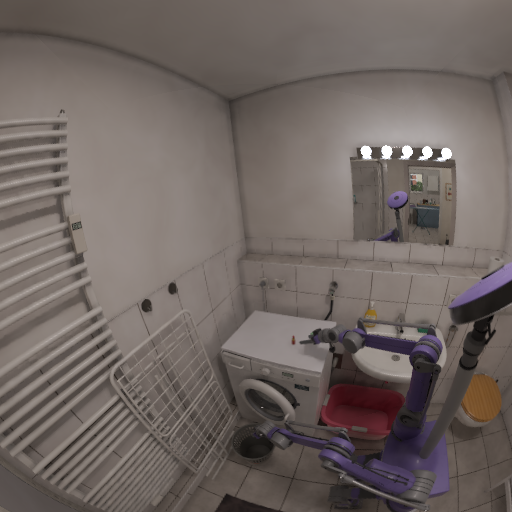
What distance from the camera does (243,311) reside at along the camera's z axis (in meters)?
1.76

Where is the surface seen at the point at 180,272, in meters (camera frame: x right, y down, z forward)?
(-0.387, 0.085, 1.077)

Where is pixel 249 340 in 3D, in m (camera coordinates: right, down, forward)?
(-0.039, 0.507, 1.248)

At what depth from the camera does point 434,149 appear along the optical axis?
863 millimetres

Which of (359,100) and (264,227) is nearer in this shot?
(359,100)

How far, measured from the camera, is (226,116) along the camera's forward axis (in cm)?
142.0

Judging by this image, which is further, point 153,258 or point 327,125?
point 327,125

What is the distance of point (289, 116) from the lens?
4.160 ft

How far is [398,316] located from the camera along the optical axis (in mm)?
1090

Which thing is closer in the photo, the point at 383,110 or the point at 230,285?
the point at 383,110

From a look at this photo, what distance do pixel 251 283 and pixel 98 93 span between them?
4.978 feet

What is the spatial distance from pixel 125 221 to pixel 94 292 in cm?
31.7

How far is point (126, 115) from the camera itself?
67.6cm

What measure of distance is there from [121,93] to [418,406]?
5.594 feet

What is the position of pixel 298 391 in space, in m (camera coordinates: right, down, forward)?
(0.237, 0.756, 1.046)

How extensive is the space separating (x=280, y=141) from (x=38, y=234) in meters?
1.44

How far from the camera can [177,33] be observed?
533mm

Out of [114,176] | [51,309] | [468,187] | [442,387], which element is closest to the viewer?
[51,309]

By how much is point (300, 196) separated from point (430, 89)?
3.897 ft

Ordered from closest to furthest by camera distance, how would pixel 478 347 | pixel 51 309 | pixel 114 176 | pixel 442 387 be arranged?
pixel 478 347 → pixel 51 309 → pixel 114 176 → pixel 442 387

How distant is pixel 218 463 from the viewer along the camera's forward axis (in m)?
1.05

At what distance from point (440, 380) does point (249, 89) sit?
102.69 inches

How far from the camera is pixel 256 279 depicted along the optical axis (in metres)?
1.61
